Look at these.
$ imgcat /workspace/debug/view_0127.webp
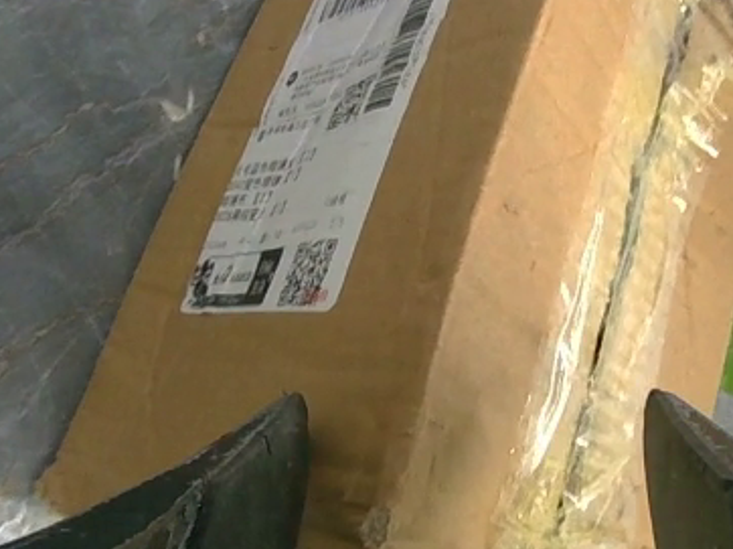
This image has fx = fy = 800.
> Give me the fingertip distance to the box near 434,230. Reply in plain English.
I estimate 1.4 inches.
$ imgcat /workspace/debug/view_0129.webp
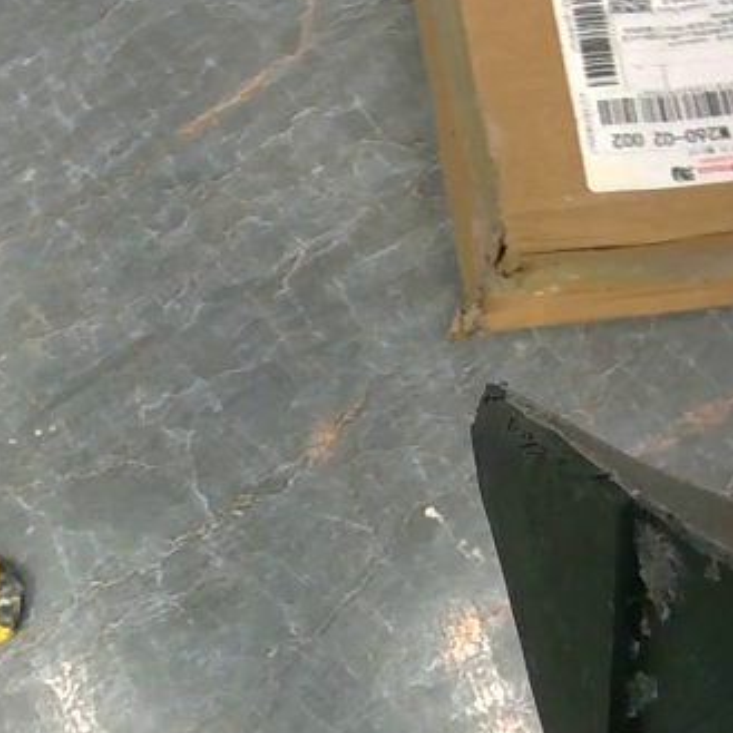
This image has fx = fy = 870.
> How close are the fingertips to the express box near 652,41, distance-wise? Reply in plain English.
About 9.1 inches.
